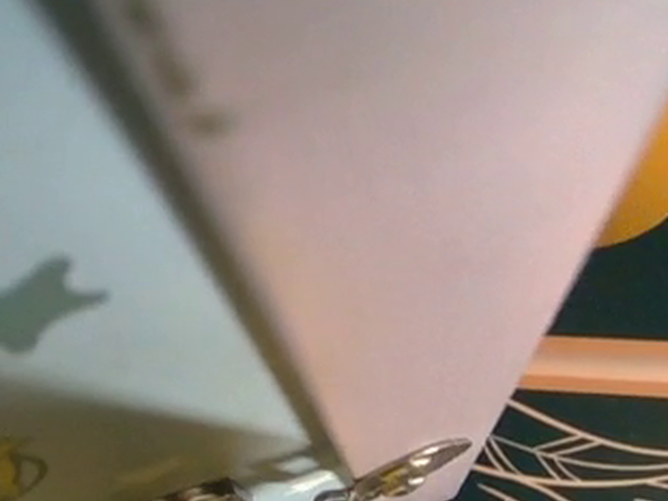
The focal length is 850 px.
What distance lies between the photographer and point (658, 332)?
681 millimetres

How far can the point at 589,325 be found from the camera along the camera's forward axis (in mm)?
687

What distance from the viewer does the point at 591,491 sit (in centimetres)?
66.9

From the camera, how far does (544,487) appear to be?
672 millimetres

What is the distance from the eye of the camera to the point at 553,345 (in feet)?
2.255

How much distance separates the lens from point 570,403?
679 millimetres

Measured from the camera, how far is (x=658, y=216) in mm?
694

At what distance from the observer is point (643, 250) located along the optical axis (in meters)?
0.691
